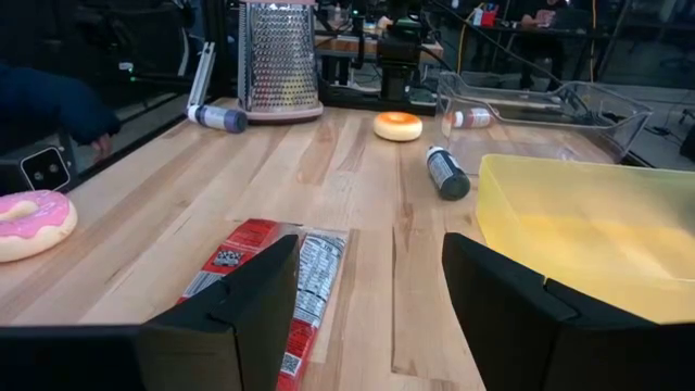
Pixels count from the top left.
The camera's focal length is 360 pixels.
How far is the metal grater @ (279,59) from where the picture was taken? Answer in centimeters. 57.9 cm
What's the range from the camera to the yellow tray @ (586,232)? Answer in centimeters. 38.0 cm
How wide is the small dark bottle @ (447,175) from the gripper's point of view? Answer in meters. 0.036 m
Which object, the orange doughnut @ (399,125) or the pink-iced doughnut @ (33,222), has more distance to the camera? The orange doughnut
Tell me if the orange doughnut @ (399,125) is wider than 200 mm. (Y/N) N
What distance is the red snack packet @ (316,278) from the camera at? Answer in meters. 0.285 m
